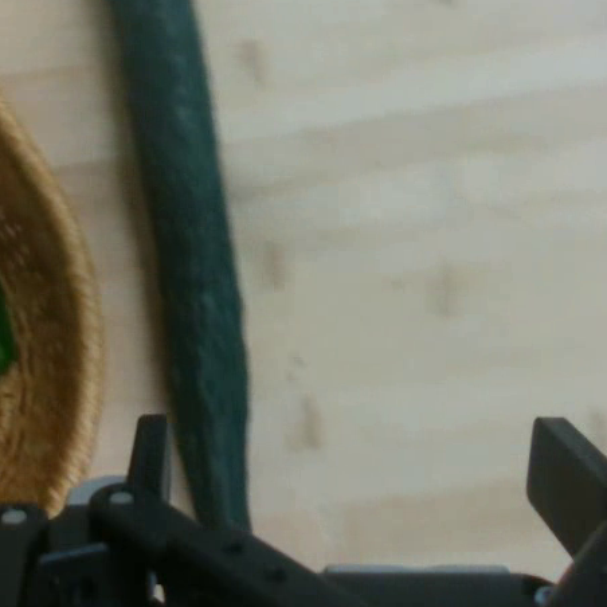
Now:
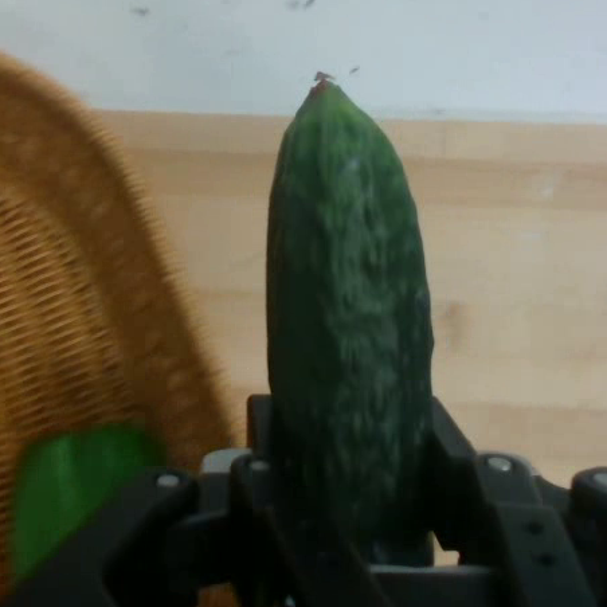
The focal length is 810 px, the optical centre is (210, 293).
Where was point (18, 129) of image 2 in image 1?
out of view
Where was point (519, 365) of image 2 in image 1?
[326, 93]
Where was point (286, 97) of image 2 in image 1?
out of view
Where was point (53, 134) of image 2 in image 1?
out of view
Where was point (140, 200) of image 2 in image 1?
out of view
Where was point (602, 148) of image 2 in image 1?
out of view
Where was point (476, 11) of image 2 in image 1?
out of view
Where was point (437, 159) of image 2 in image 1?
out of view
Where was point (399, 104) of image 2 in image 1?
out of view
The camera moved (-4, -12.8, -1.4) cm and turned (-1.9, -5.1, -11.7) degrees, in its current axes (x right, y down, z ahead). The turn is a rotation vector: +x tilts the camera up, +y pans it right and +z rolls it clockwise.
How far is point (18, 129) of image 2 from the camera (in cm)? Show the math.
Match in image 1: out of view, so can't triangulate
Depth ≈ 38.9 cm
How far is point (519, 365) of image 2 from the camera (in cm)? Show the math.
Match in image 1: (326, 93)
Lens distortion: small
Corrected for the turn = (326, 93) rotated by (1.9, 5.1, 11.7) degrees = (444, 96)
Shift in y = 96 - 365 = -269 px
Pixels from centre = 96 - 293 = -197 px
Depth = (focal length * move down - pixels from centre * move ahead) / shift = (810 * (-12.8) - (-197) * (-1.4)) / (-269) = (-10368 - 275.8) / (-269) = -10643.8 / (-269) = 39.6 cm
